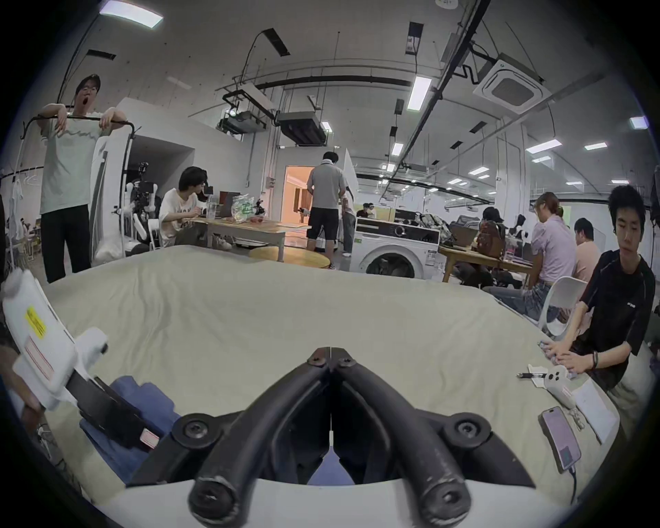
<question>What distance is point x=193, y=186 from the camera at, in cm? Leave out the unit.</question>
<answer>128</answer>
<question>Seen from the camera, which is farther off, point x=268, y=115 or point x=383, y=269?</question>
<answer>point x=268, y=115</answer>
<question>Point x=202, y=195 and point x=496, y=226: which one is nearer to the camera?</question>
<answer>point x=496, y=226</answer>
